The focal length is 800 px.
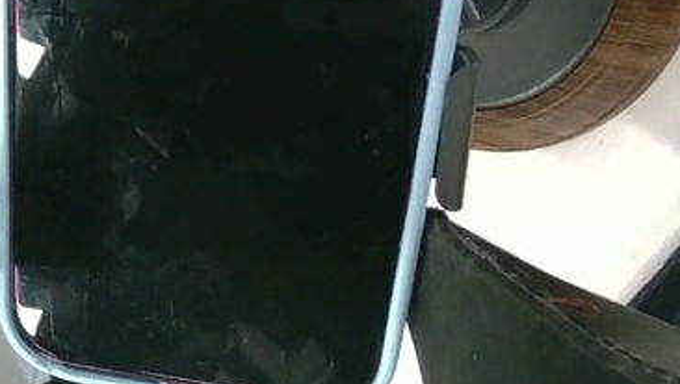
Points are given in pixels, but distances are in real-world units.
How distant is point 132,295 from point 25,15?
0.049 m

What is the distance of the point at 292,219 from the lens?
0.422 ft

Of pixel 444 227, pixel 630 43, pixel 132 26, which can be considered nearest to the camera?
pixel 132 26

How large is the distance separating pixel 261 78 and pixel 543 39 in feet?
0.280

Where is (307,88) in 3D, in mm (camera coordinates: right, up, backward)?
(-5, 16, -124)

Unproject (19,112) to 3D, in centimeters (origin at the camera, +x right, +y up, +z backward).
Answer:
(-5.2, 1.3, -12.2)

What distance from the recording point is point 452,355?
0.439ft

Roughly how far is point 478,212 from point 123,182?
11.6cm

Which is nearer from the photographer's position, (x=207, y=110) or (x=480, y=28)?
(x=207, y=110)

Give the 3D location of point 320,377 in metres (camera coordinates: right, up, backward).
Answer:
(-0.004, -0.030, -0.137)

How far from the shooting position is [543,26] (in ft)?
0.606

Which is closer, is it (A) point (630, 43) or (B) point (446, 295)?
(B) point (446, 295)

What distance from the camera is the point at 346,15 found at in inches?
4.73

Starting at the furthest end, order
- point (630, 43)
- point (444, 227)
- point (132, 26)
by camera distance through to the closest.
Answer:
point (630, 43), point (444, 227), point (132, 26)

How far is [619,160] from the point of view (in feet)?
0.628

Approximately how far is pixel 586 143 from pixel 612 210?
0.016m

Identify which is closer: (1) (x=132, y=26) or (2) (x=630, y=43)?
(1) (x=132, y=26)

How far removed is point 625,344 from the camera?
96 millimetres

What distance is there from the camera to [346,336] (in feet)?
0.442

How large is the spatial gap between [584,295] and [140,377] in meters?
0.072

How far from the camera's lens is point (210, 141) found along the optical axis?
126 mm

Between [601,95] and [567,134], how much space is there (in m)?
0.013

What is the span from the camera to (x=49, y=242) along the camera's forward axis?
12.8 cm
